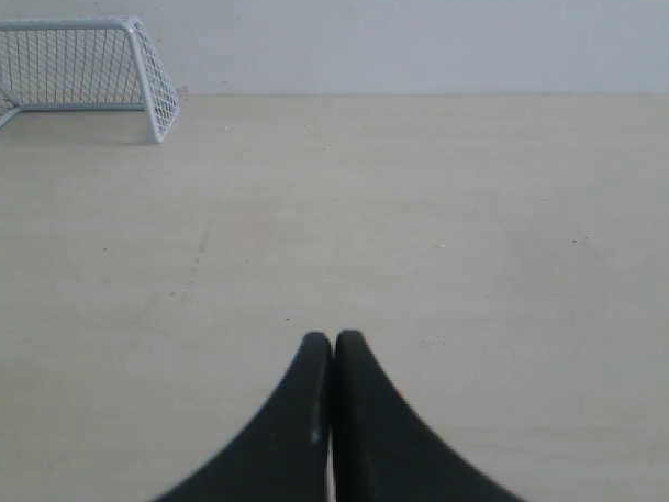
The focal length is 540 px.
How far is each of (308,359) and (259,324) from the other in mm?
273

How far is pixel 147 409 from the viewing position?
319mm

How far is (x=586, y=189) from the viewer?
49.1 cm

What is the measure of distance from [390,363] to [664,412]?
0.154 m

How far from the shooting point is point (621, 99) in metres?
0.642

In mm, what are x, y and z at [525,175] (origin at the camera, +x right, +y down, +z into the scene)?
(181, -72, 512)

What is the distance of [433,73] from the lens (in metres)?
0.643

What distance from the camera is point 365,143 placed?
571mm

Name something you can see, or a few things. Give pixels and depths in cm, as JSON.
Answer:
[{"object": "goal", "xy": [86, 66], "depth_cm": 62.2}]

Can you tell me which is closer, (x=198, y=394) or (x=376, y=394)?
(x=376, y=394)

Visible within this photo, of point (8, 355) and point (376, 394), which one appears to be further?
point (8, 355)

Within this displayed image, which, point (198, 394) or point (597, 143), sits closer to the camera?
point (198, 394)

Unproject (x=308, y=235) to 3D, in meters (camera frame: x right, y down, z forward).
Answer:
(-0.022, -0.013, 0.446)

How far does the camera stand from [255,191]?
50.0cm

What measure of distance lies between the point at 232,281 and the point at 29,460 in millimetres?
164

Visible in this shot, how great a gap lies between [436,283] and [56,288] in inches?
10.92

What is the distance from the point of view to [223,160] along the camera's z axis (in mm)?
548

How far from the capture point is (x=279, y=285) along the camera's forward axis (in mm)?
399
